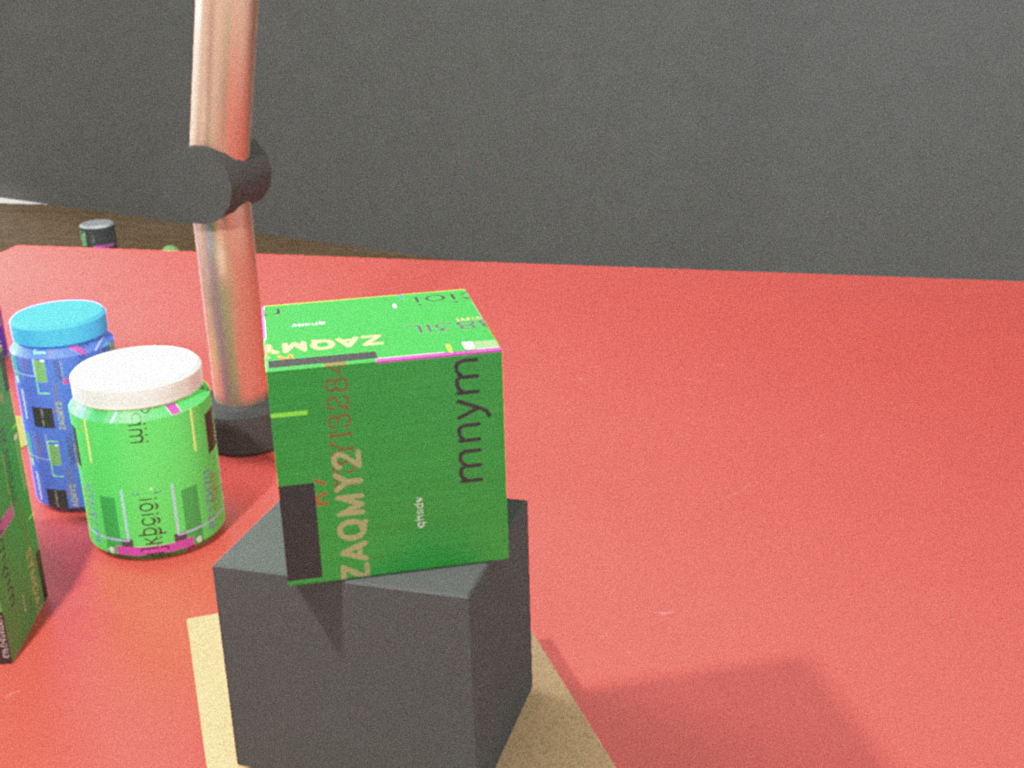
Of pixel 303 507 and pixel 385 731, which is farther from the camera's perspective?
pixel 385 731

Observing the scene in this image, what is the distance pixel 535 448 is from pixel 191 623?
364 millimetres

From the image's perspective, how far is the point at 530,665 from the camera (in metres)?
0.519

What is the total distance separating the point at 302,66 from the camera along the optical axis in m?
4.798

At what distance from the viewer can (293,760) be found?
1.557ft

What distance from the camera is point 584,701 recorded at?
24.22 inches

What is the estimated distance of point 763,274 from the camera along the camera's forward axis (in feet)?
4.238

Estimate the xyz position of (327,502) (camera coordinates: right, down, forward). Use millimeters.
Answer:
(-63, 40, 427)

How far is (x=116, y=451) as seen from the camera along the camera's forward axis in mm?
730

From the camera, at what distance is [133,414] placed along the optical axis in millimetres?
726

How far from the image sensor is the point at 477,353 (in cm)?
41.9

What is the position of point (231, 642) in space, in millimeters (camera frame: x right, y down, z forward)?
(-103, 95, 462)

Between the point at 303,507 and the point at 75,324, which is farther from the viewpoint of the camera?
the point at 75,324

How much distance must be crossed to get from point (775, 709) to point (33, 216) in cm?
555.1

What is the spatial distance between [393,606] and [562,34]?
3961 millimetres

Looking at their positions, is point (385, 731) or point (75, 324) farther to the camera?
point (75, 324)

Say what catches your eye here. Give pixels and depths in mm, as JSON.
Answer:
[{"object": "jar", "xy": [146, 451], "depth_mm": 731}]

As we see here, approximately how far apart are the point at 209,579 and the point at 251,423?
0.174 m
